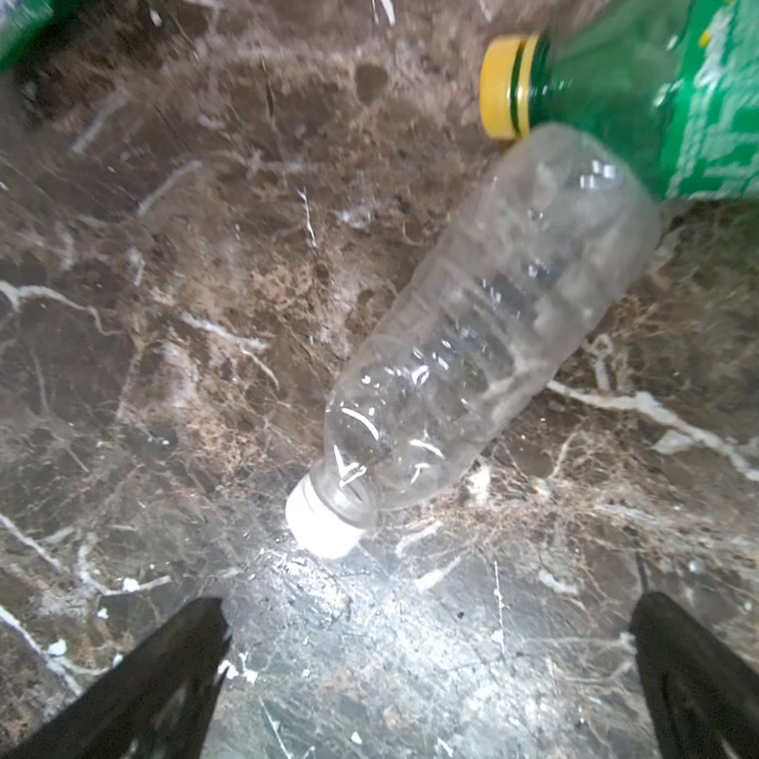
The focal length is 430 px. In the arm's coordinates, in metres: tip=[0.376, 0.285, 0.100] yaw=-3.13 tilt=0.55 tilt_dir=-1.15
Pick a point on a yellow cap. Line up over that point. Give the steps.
Yellow cap: at (512, 51)
Where the gripper would land: (472, 514)
Offset right in the picture ≈ 0.019 m
Offset up in the picture ≈ 0.156 m
Picture right, in the arm's axes = (cos(yaw), sin(yaw)) = (cos(-3.13), sin(-3.13)) = (-1.000, -0.012)
Picture up, in the arm's axes = (-sin(yaw), cos(yaw)) = (0.012, -1.000)
Move = offset right × picture right + offset up × picture up = 0.019 × (-1.000, -0.012) + 0.156 × (0.012, -1.000) = (-0.017, -0.156) m
Target = tip + move = (0.376, 0.285) + (-0.017, -0.156) = (0.359, 0.129) m
Distance to move = √((-0.017)² + (-0.156)²) = 0.157 m
Lined up before moving (within 0.02 m)? 0.157 ≥ 0.02, so no
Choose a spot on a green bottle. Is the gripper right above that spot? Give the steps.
Green bottle: at (743, 98)
Where the gripper would land: (472, 514)
Offset right in the picture ≈ 0.077 m
Offset up in the picture ≈ 0.117 m
Picture right, in the arm's axes = (cos(yaw), sin(yaw)) = (cos(-3.13), sin(-3.13)) = (-1.000, -0.012)
Picture up, in the arm's axes = (-sin(yaw), cos(yaw)) = (0.012, -1.000)
Move = offset right × picture right + offset up × picture up = 0.077 × (-1.000, -0.012) + 0.117 × (0.012, -1.000) = (-0.076, -0.118) m
Target = tip + move = (0.376, 0.285) + (-0.076, -0.118) = (0.300, 0.167) m
Distance to move = √((-0.076)² + (-0.118)²) = 0.140 m
Lined up (within 0.02 m)? 0.140 ≥ 0.02, so no
